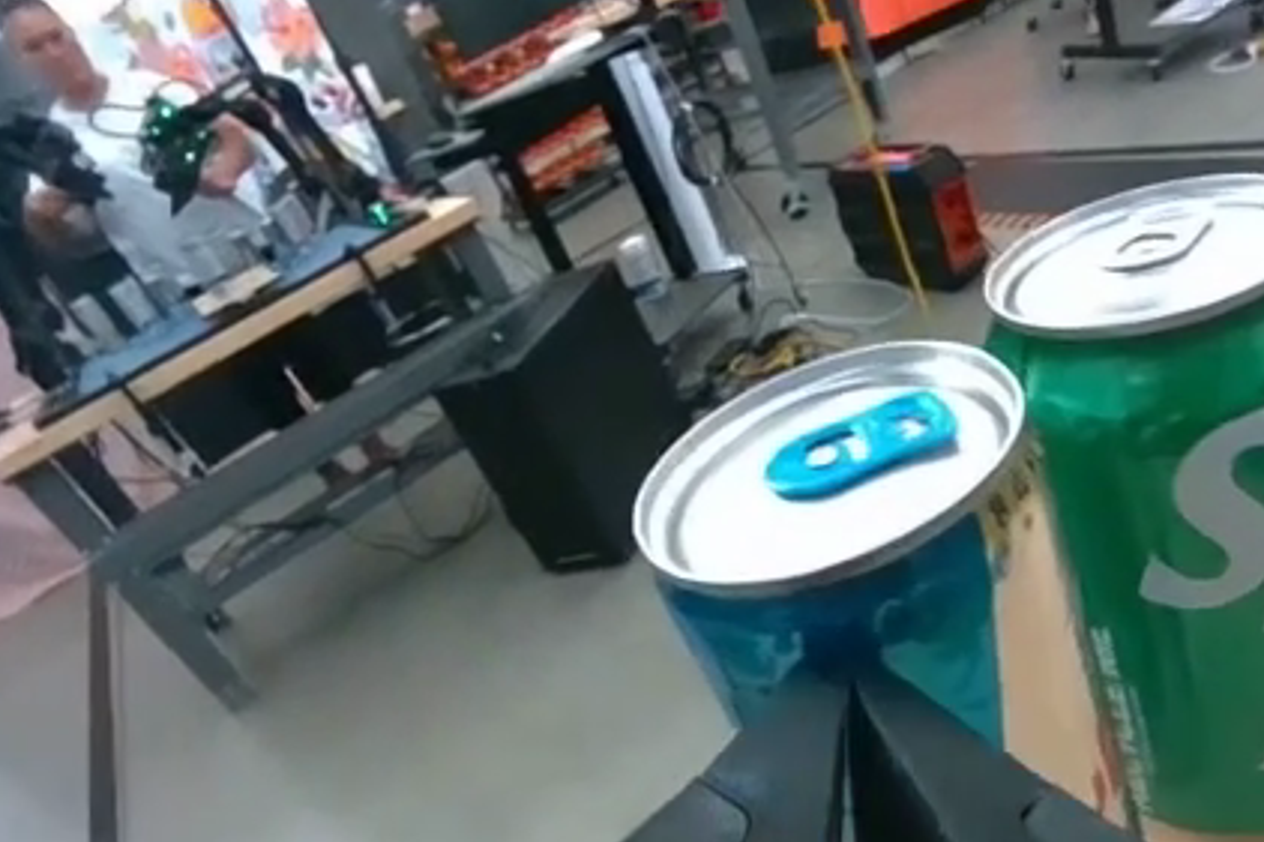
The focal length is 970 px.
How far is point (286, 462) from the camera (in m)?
2.430
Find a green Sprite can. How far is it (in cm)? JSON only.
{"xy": [1187, 334], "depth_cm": 14.3}
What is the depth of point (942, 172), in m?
2.727
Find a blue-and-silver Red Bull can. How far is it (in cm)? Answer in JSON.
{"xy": [843, 504], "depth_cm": 10.9}
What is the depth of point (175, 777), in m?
2.324
